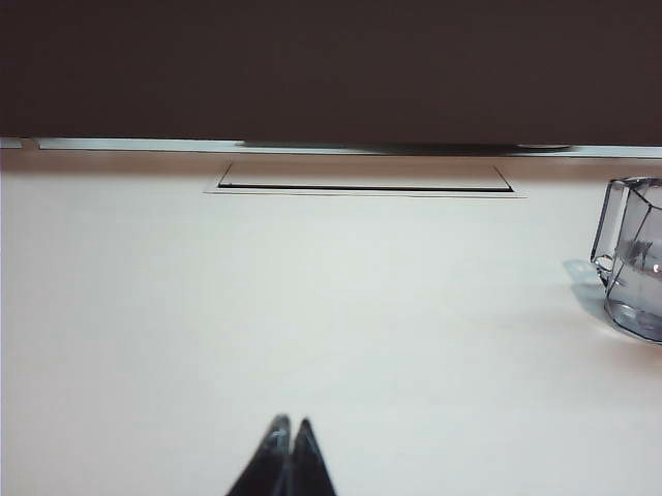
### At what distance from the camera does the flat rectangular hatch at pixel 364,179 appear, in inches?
25.0

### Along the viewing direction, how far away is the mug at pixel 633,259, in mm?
340

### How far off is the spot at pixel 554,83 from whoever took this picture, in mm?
645

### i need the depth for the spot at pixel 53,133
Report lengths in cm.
70.3

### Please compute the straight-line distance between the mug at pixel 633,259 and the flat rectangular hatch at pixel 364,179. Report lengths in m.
0.359

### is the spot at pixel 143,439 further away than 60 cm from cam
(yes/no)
No

